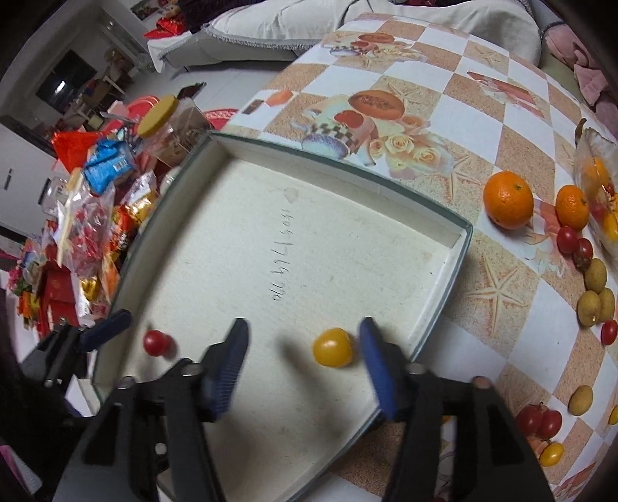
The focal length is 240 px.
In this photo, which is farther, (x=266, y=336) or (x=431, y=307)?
(x=266, y=336)

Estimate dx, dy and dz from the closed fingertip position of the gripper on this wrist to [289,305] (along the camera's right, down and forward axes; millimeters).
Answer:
(-10, -10, 20)

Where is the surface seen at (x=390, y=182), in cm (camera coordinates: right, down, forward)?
(4.8, -4.4, 11.8)

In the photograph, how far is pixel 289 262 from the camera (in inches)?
6.16

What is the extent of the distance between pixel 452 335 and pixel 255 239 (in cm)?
14.7

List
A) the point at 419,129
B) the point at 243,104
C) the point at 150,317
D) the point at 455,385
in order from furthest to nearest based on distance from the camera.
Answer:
the point at 243,104, the point at 150,317, the point at 419,129, the point at 455,385

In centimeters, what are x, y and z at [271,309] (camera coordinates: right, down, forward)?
(-2.1, 3.0, 15.2)

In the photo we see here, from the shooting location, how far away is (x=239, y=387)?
14.5cm

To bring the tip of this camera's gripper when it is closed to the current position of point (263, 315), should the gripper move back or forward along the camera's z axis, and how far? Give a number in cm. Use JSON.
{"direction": "forward", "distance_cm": 2.3}

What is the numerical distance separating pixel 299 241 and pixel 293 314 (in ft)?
0.157

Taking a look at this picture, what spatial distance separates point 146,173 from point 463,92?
634mm

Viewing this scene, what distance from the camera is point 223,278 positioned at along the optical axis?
0.168m

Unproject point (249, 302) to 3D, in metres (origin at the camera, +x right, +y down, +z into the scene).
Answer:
(-0.036, 0.026, 0.157)

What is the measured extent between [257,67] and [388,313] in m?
1.754

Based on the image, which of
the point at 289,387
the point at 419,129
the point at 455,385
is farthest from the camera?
the point at 419,129

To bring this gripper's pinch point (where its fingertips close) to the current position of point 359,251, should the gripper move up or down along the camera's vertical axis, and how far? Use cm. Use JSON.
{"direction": "up", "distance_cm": 4.4}

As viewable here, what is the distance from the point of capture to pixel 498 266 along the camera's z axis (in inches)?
4.63

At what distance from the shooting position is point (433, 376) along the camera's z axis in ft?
0.222

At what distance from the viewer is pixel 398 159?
15.6 cm

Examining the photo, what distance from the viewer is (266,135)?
0.199 metres

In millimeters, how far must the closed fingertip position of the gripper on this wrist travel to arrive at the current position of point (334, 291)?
30

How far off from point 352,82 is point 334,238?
0.584ft

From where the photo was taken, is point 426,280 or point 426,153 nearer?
point 426,280

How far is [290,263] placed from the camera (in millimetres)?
156

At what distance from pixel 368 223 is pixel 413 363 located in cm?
9.5

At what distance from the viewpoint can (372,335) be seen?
0.325ft

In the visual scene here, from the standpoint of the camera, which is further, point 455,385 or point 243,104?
point 243,104
